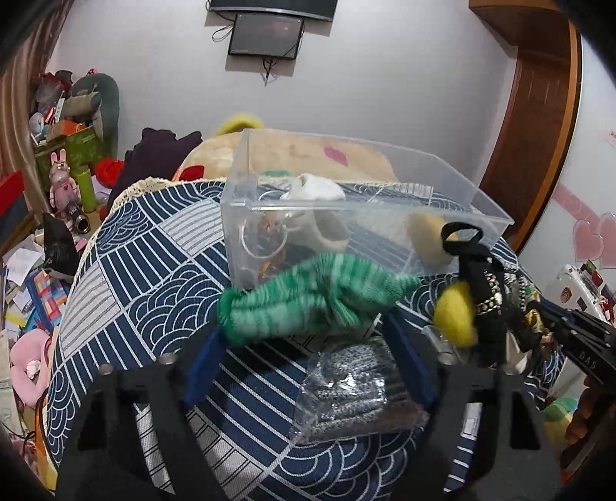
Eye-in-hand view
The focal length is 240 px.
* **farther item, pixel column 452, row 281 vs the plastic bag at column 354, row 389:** pixel column 452, row 281
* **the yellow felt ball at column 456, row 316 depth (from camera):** 128 millimeters
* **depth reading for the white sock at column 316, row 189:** 169 millimeters
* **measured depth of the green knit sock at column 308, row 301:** 104 millimeters
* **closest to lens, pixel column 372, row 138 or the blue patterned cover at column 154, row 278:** the blue patterned cover at column 154, row 278
